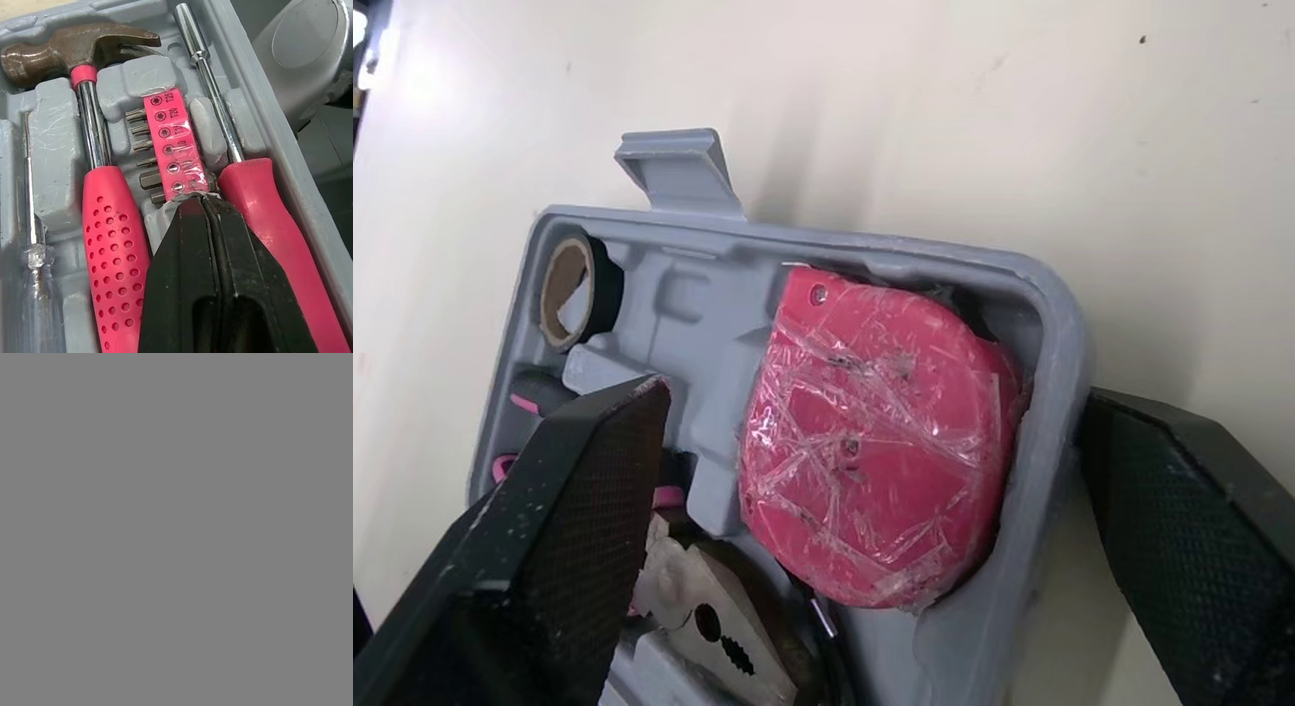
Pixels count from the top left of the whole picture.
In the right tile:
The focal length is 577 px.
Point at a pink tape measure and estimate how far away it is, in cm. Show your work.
Position in the image: (870, 442)
Endpoints: (837, 600), (916, 293)
Size in the image = √((916 - 837)² + (600 - 293)²) = 317 px
True size ≈ 5.5 cm
Distance = focal length · true size / size in the image = 577 · 5.5 / 317 = 10.0 cm
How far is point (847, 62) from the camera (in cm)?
15.0
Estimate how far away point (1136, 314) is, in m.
0.10
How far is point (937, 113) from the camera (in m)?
0.13
